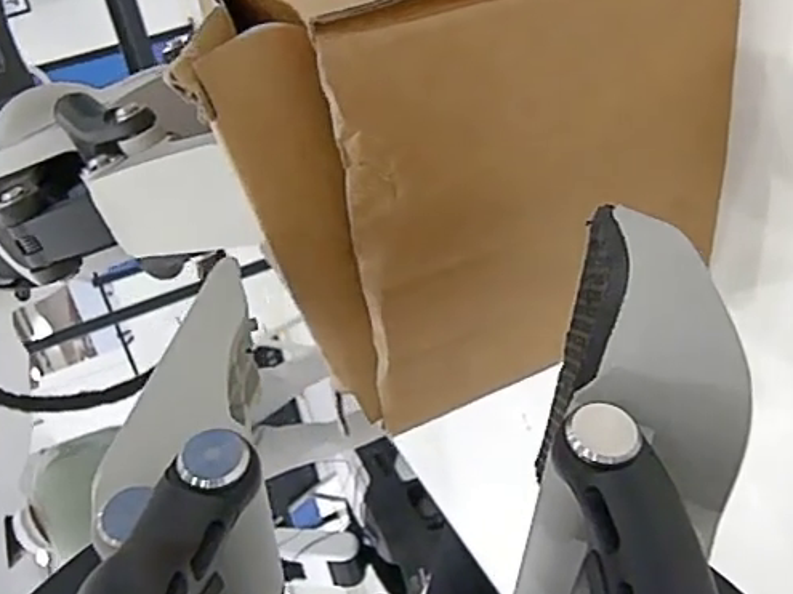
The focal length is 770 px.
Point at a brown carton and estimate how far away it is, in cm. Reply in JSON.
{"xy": [423, 87], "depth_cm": 12.0}
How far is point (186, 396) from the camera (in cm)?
10.2
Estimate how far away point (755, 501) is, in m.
0.184
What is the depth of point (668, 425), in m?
0.090
